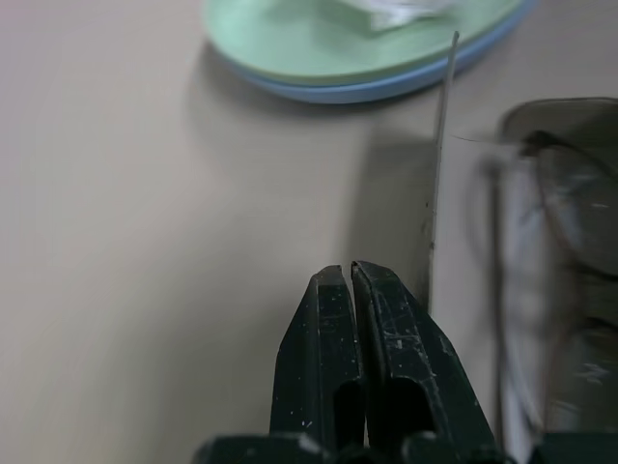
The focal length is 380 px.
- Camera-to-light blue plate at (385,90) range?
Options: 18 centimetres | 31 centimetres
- 18 centimetres
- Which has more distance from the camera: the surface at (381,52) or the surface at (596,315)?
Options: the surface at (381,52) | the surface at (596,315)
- the surface at (381,52)
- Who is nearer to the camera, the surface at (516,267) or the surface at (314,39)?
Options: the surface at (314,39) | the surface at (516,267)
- the surface at (516,267)
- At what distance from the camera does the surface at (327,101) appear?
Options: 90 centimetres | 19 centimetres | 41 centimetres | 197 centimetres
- 19 centimetres
